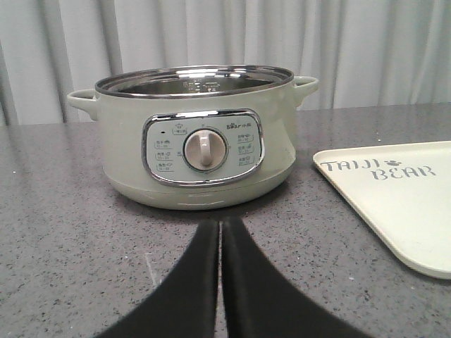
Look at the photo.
How deep is the cream-white tray relative to the fingertips, in the gripper's pointing direction (cm)?
Answer: 26.2 cm.
Along the gripper's pointing direction, would the pot lie beyond a 9 cm advance? (Y/N)
Answer: Y
How far should the hand move laterally to line up with the pot (cm)?
Answer: 1.6 cm to the left to line up with the pot.
What left-right shift would put the TCP in line with the cream-white tray (cm)?
Answer: 21.5 cm to the right, more or less.
